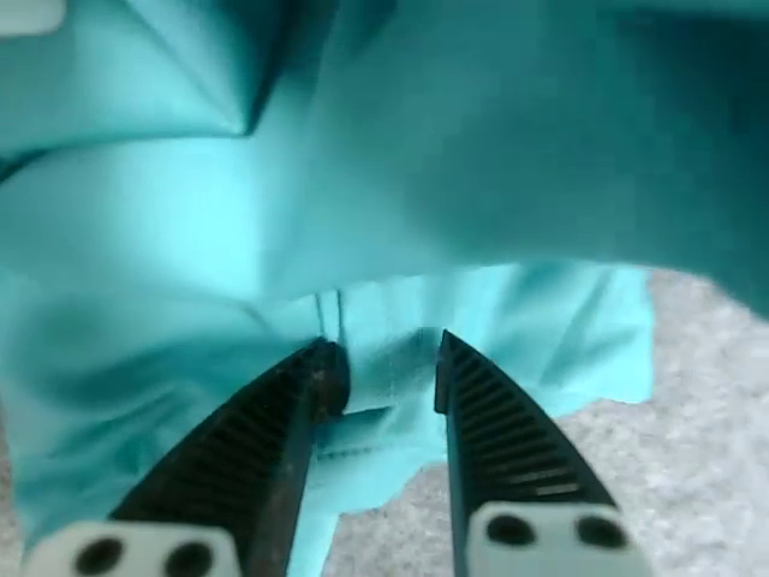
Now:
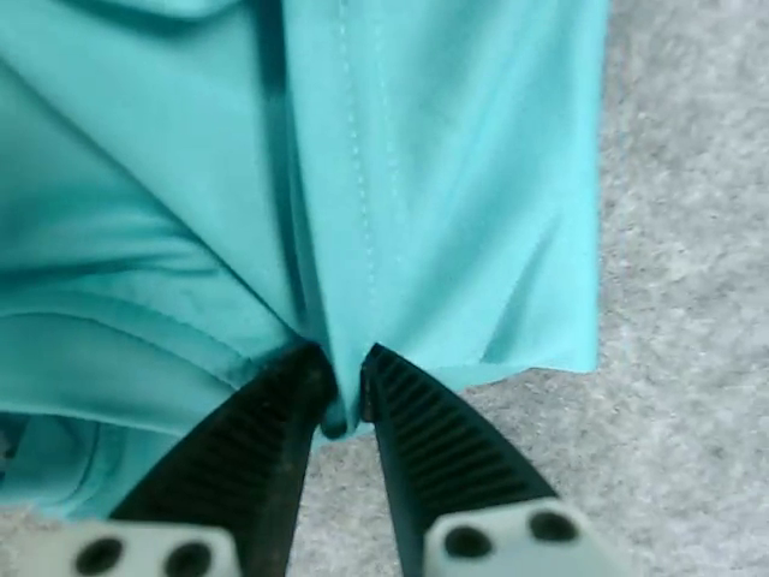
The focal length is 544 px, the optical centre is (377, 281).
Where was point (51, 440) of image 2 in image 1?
out of view
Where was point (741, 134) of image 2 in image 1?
[716, 395]
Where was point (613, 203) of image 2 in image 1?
[610, 432]
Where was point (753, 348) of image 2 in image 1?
[703, 537]
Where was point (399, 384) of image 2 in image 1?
on the gripper
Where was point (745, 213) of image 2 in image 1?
[711, 447]
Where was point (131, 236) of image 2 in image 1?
hidden
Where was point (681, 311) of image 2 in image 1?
[651, 510]
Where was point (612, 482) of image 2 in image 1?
out of view
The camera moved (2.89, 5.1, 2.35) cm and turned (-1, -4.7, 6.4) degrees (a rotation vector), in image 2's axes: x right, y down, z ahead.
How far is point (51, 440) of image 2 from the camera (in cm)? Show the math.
Match in image 1: out of view, so can't triangulate
Estimated depth ≈ 13.4 cm
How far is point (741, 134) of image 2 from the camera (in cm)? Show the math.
Match in image 1: (716, 395)
Lens distortion: small
Without the rotation = (716, 395) rotated by (1, 4.7, -6.4) degrees = (791, 348)
Parallax in y = 348 - 134 = 214 px
Pixels from centre = 348 - 281 = 67 px
Depth = (focal length * move down - pixels from centre * move ahead) / parallax = (544 * 5.1 - 67 * 2.35) / 214 = (2774.4 - 157.45) / 214 = 2616.95 / 214 = 12.2 cm
